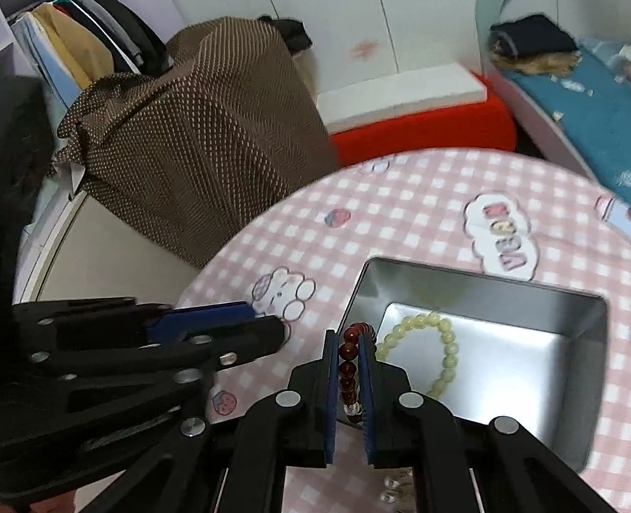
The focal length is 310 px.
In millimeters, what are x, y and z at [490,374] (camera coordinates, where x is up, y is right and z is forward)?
(-78, 114, 170)

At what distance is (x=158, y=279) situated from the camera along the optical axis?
89.0 cm

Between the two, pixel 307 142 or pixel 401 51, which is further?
pixel 401 51

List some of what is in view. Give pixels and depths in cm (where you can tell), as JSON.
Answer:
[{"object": "dark red bead bracelet", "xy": [347, 368]}, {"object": "round pink checked table", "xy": [422, 198], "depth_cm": 27.6}, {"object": "silver metal tin", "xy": [590, 337], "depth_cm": 11.7}, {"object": "pale green bead bracelet", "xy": [438, 353]}]

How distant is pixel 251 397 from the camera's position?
0.230 m

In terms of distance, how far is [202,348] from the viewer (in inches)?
3.89

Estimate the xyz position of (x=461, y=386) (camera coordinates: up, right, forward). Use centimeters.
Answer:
(-8.6, 9.4, 17.3)

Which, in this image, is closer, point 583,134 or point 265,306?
point 265,306

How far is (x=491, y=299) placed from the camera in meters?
0.161

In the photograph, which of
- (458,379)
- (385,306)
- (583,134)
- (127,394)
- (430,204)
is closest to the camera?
(127,394)

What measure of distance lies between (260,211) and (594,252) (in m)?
0.630

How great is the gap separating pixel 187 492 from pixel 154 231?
0.931 metres

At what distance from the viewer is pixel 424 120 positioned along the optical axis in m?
0.927

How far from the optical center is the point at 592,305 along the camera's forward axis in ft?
0.376

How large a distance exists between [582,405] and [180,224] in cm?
90.0

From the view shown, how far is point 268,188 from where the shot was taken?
64.9cm

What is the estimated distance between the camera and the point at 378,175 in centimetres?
31.4

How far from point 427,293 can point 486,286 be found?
1.72 inches
